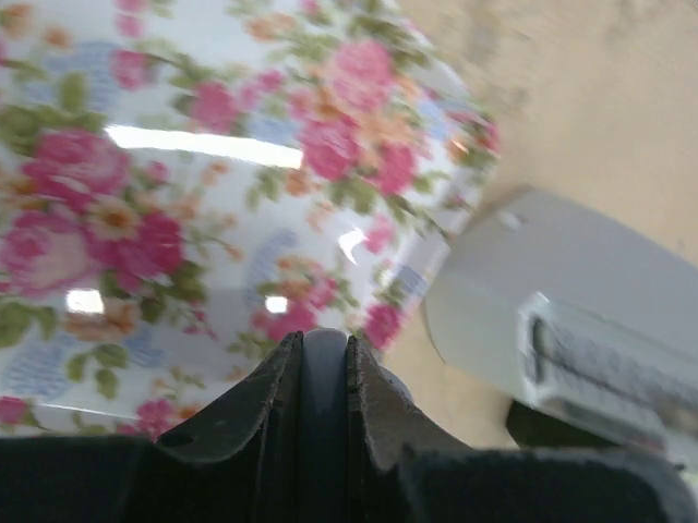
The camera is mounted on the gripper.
How far apart are the spot at pixel (396,268) and the spot at pixel (262,222) in real space, point to point? Tell me briefly.
~86 mm
How far apart are the spot at pixel (248,410) and the spot at pixel (545,240) in real space, point to point? Tell me briefly.
~217 mm
How far apart are the spot at pixel (50,282) and the spot at pixel (254,343) in real space, point to point? Tell me briefly.
~89 mm
How far does the spot at pixel (248,410) lie from the point of view of this shot? Tell me briefly.
85 mm.
